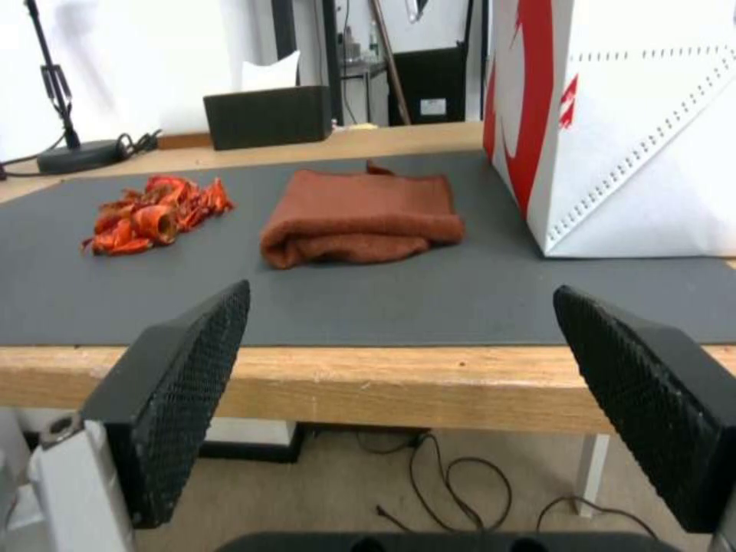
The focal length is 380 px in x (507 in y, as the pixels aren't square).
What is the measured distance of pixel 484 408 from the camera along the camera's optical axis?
0.189 m

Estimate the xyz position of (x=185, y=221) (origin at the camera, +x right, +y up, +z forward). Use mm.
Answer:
(-187, 44, 392)

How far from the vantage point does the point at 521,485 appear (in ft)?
3.408

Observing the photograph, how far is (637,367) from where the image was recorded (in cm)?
8.7

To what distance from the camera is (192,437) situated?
0.291 ft

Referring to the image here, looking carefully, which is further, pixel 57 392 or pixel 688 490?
pixel 57 392

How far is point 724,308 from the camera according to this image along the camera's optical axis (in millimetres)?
214

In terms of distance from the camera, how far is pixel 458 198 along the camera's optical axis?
1.287 feet

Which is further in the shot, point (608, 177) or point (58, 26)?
point (58, 26)

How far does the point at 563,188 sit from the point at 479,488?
3.118 ft

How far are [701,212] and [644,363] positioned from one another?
234 mm

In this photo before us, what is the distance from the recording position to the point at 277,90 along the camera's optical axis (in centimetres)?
72.1

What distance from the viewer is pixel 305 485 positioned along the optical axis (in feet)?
3.725

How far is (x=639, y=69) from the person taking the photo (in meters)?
0.224

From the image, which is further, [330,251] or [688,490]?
[330,251]

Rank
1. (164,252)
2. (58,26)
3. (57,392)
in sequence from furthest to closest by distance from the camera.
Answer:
(58,26), (164,252), (57,392)

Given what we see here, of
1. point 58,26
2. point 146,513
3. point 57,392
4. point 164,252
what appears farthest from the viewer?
point 58,26

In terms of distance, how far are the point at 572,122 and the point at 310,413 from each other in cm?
21.1

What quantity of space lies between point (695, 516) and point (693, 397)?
18mm

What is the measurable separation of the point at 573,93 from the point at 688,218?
0.347 feet

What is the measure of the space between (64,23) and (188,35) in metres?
0.303

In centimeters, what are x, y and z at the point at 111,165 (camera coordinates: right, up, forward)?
(-51.5, 17.2, 76.0)

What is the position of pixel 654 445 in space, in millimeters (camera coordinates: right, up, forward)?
(64, -28, 83)
